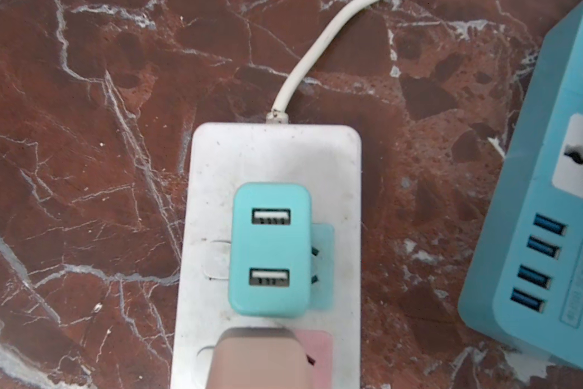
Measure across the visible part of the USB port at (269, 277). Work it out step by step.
Actual size: about 1.3 cm
Opposite edges: (249, 277), (289, 278)
Size in pixels = sqrt((289 - 249)^2 + (278 - 277)^2) = 40 px
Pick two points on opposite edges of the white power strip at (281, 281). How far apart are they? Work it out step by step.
Actual size: about 7.8 cm
Opposite edges: (180, 278), (360, 285)
Size in pixels = sqrt((360 - 180)^2 + (285 - 278)^2) = 180 px
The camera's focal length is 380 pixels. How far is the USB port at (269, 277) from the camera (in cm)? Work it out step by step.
Depth = focal length * actual size / size in pixels = 380 * 1.3 / 40 = 12.3 cm
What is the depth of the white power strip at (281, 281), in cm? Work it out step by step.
Depth = focal length * actual size / size in pixels = 380 * 7.8 / 180 = 16.5 cm
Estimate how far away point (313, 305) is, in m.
0.16
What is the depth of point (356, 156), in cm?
17.0
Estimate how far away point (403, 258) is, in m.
0.19
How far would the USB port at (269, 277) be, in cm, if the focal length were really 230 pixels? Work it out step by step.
Depth = focal length * actual size / size in pixels = 230 * 1.3 / 40 = 7.5 cm
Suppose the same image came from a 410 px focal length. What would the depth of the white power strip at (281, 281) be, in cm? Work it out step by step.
Depth = focal length * actual size / size in pixels = 410 * 7.8 / 180 = 17.8 cm
